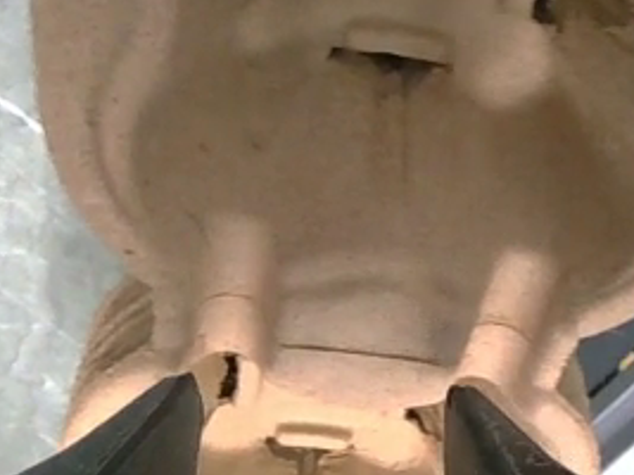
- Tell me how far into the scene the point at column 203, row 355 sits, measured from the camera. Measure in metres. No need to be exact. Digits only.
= 0.16
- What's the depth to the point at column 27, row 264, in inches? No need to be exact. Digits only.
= 9
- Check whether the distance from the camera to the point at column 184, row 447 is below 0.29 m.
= yes
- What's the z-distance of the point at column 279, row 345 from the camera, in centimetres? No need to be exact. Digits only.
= 15
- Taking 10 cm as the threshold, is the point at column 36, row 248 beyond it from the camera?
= yes
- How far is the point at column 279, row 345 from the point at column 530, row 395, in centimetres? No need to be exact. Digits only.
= 4
